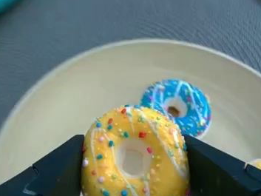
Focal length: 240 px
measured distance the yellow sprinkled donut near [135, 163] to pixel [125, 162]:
0.4 cm
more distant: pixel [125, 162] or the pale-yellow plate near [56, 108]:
the pale-yellow plate near [56, 108]
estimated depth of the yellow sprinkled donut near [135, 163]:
9.6 cm
